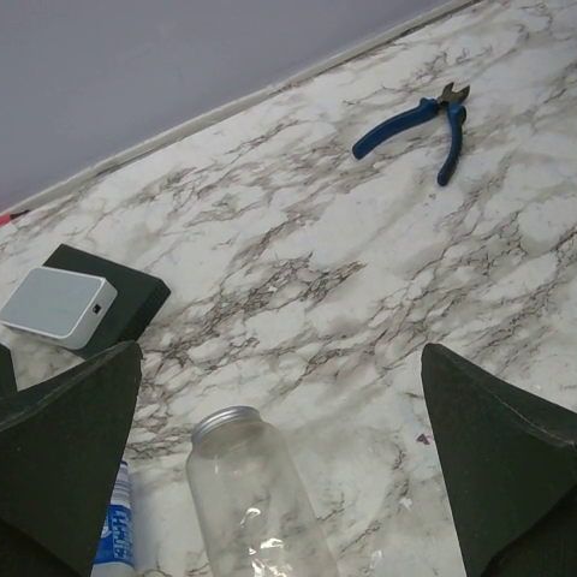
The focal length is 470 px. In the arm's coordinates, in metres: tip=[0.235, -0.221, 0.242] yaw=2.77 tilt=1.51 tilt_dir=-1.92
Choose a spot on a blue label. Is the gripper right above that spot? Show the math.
Blue label: pixel (114, 547)
Where the gripper would land: (365, 510)
Error right in the image: about -0.166 m
Error up in the image: about -0.024 m
Image right, in the arm's axes = (cos(yaw), sin(yaw)) = (cos(2.77), sin(2.77)) = (-0.932, 0.363)
Image up, in the arm's axes = (-sin(yaw), cos(yaw)) = (-0.363, -0.932)
Move = error right * image right + error up * image up = -0.166 * (-0.932, 0.363) + (-0.024) * (-0.363, -0.932) = (0.163, -0.038) m
Target = tip + move = (0.235, -0.221) + (0.163, -0.038) = (0.398, -0.259) m
Distance to move = sqrt(0.163^2 + (-0.038)^2) = 0.167 m
Lined up (within 0.02 m)? 0.167 >= 0.02, so no
